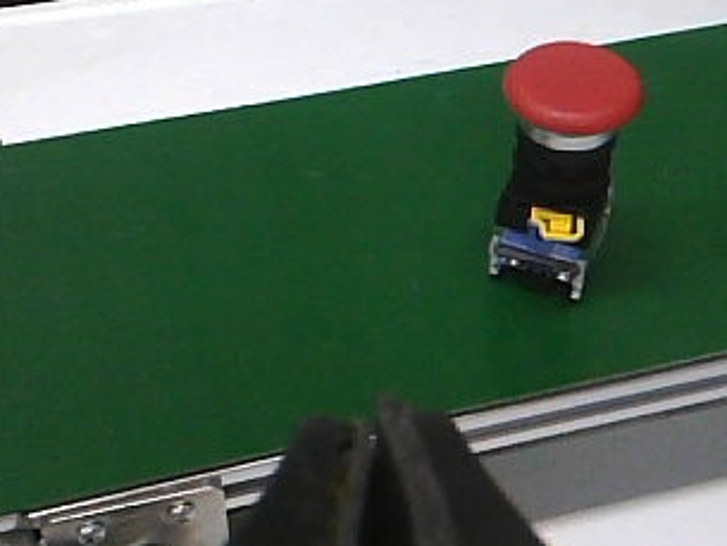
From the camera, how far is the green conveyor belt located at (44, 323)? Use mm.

Maybe 361 mm.

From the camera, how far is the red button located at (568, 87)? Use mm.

Maybe 312 mm.

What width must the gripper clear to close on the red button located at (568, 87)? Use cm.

That'd be about 3.6 cm.

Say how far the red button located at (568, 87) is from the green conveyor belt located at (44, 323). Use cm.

Somewhere around 17.4 cm.

